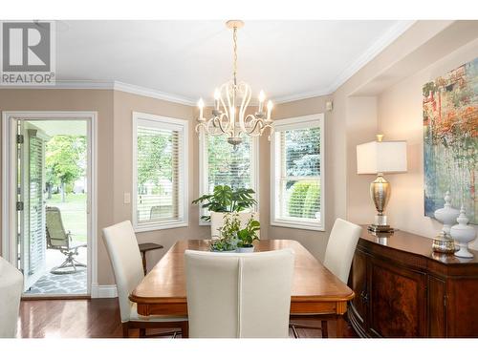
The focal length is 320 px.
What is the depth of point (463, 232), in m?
1.828
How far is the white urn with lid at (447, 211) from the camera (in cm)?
196.7
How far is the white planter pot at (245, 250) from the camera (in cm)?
226.2
